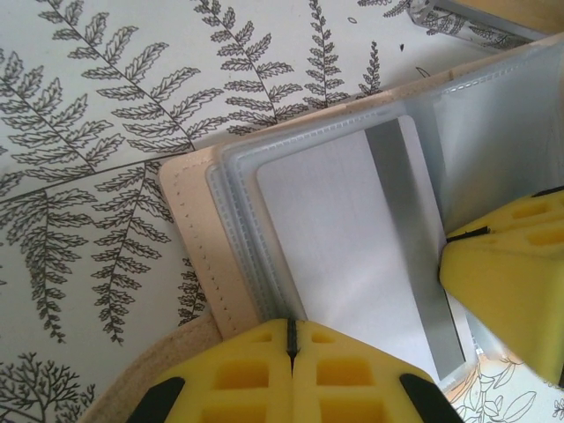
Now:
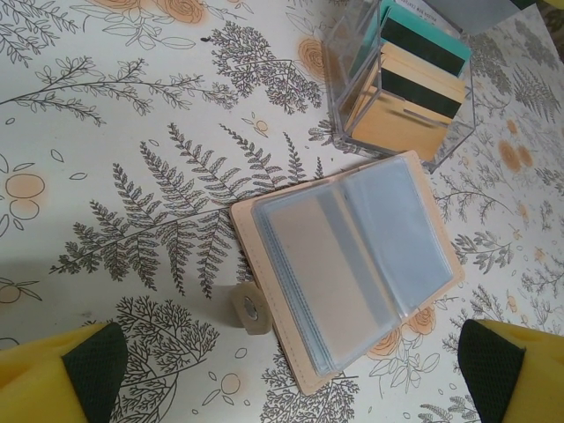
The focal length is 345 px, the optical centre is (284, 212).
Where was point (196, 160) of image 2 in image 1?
[93, 51]
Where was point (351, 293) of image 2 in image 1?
[402, 320]
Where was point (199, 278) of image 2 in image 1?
[97, 306]
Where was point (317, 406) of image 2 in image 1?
out of view
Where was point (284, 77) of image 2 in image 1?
out of view
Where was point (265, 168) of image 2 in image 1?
[257, 68]
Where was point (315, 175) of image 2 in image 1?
[364, 83]
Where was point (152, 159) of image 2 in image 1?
out of view
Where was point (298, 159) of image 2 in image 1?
[330, 48]
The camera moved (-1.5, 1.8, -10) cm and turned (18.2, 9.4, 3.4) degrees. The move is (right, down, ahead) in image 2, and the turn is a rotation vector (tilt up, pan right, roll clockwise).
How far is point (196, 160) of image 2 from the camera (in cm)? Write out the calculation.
Match in image 1: (93, 51)
Lens distortion: small
Corrected for the turn = (93, 51) rotated by (-18.2, -9.4, -3.4) degrees = (27, 174)
Disparity in x = 27 - 196 = -169 px
Pixels from centre = 27 - 284 = -257 px
Depth = (focal length * move right - pixels from centre * move ahead) / disparity = (345 * (-1.5) - (-257) * (-10)) / (-169) = (-517.5 - 2570) / (-169) = -3087.5 / (-169) = 18.3 cm
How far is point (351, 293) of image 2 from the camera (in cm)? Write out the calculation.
Match in image 1: (402, 320)
Lens distortion: small
Corrected for the turn = (402, 320) rotated by (-18.2, -9.4, -3.4) degrees = (365, 443)
Disparity in y = 443 - 293 = 150 px
Pixels from centre = 443 - 212 = 231 px
Depth = (focal length * move down - pixels from centre * move ahead) / disparity = (345 * 1.8 - 231 * (-10)) / 150 = (621 - (-2310)) / 150 = 2931 / 150 = 19.5 cm
